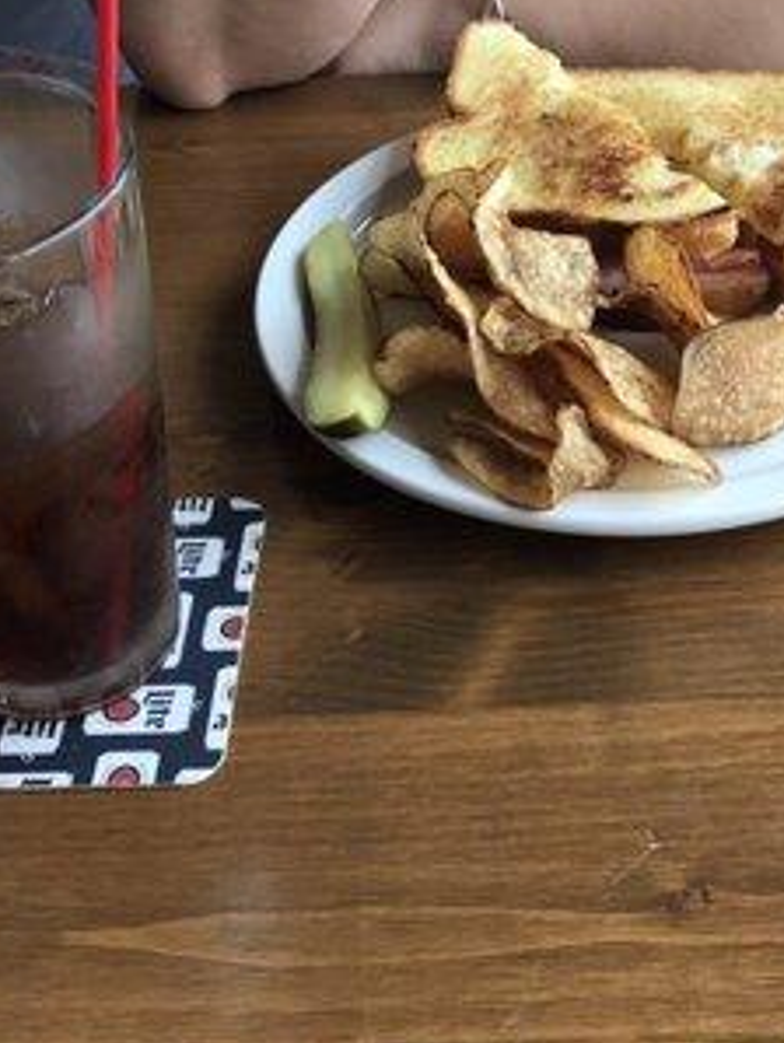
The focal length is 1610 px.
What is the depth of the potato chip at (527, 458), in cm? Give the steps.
Opposite edges: (456, 468), (606, 452)
True size ≈ 6.2 cm
Size in the image = √((606 - 456)² + (468 - 452)²) = 151 px
Distance = focal length × true size / size in the image = 1610 × 6.2 / 151 = 66.1 cm
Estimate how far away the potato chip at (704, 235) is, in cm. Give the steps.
Opposite edges: (672, 238), (738, 216)
True size ≈ 3.2 cm
Size in the image = √((738 - 672)² + (238 - 216)²) = 70 px
Distance = focal length × true size / size in the image = 1610 × 3.2 / 70 = 73.6 cm
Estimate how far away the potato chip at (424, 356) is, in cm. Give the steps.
Opposite edges: (375, 367), (467, 347)
True size ≈ 4.2 cm
Size in the image = √((467 - 375)² + (367 - 347)²) = 94 px
Distance = focal length × true size / size in the image = 1610 × 4.2 / 94 = 71.9 cm
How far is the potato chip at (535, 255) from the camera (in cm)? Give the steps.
Opposite edges: (474, 203), (594, 313)
True size ≈ 7.1 cm
Size in the image = √((594 - 474)² + (313 - 203)²) = 163 px
Distance = focal length × true size / size in the image = 1610 × 7.1 / 163 = 70.1 cm
